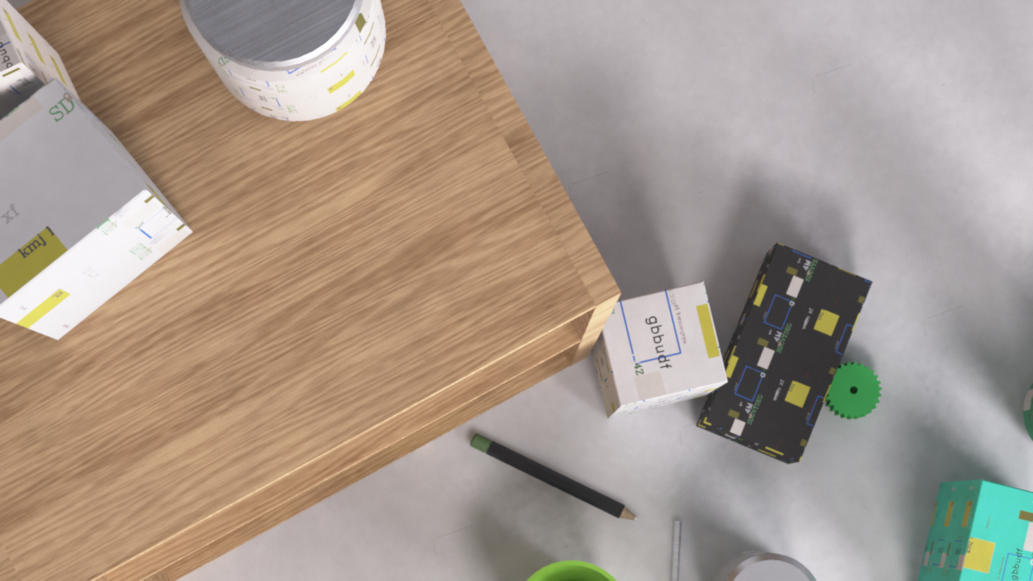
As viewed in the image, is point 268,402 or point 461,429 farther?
point 461,429

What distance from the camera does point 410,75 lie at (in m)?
1.32

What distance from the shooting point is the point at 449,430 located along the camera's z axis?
183.5 cm

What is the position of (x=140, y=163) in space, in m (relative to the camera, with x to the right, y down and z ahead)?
(-0.182, -0.062, 1.316)

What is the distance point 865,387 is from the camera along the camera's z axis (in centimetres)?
182.4

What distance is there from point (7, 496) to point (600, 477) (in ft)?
2.03

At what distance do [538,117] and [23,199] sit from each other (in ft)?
2.48

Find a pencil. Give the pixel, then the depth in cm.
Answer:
(551, 477), 183.1 cm

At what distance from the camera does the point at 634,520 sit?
183.8 centimetres

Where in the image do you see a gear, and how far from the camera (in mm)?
[860, 388], 1824 mm

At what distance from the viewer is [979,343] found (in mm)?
1849

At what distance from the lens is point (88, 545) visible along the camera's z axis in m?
1.30

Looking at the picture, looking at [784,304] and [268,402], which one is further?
[784,304]

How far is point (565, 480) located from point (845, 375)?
20.1 cm

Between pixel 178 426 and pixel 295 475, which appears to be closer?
pixel 178 426

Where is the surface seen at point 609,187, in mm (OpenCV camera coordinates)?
(63, -70, 1857)

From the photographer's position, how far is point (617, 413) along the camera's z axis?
176.6 cm

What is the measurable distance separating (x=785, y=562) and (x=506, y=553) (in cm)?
21.4

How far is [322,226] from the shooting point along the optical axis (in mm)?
1314
